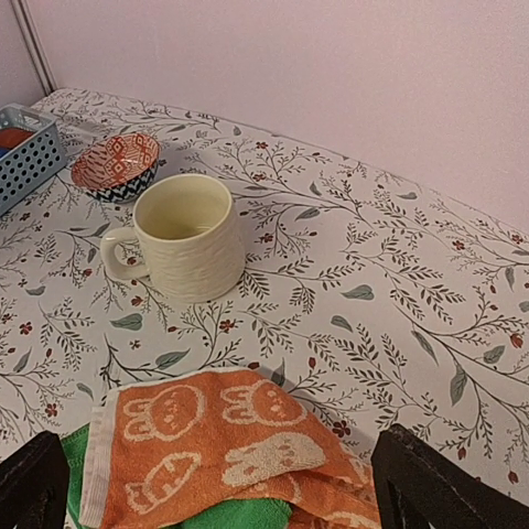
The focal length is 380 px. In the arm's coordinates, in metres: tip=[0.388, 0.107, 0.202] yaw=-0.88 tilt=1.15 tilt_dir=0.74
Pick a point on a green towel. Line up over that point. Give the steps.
Green towel: at (75, 441)
Going straight down, the gripper lands at: (245, 495)
Offset right in the picture ≈ -0.142 m
Offset up in the picture ≈ 0.046 m
Picture right, in the arm's axes = (cos(yaw), sin(yaw)) = (cos(-0.88), sin(-0.88)) = (0.637, -0.771)
Picture up, in the arm's axes = (-sin(yaw), cos(yaw)) = (0.771, 0.637)
Move = offset right * picture right + offset up * picture up = -0.142 * (0.637, -0.771) + 0.046 * (0.771, 0.637) = (-0.055, 0.139) m
New position = tip + move = (0.388, 0.107) + (-0.055, 0.139) = (0.333, 0.246) m
Distance to move = sqrt((-0.055)^2 + 0.139^2) = 0.149 m
Already lined up (within 0.02 m)? 0.149 >= 0.02, so no
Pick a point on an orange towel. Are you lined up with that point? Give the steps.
Orange towel: at (193, 441)
Going straight down, the gripper lands at: (245, 495)
Offset right in the picture ≈ -0.034 m
Offset up in the picture ≈ 0.040 m
Picture right, in the arm's axes = (cos(yaw), sin(yaw)) = (cos(-0.88), sin(-0.88)) = (0.637, -0.771)
Picture up, in the arm's axes = (-sin(yaw), cos(yaw)) = (0.771, 0.637)
Move = offset right * picture right + offset up * picture up = -0.034 * (0.637, -0.771) + 0.040 * (0.771, 0.637) = (0.009, 0.052) m
New position = tip + move = (0.388, 0.107) + (0.009, 0.052) = (0.397, 0.159) m
Distance to move = sqrt(0.009^2 + 0.052^2) = 0.053 m
Lined up (within 0.02 m)? 0.053 >= 0.02, so no
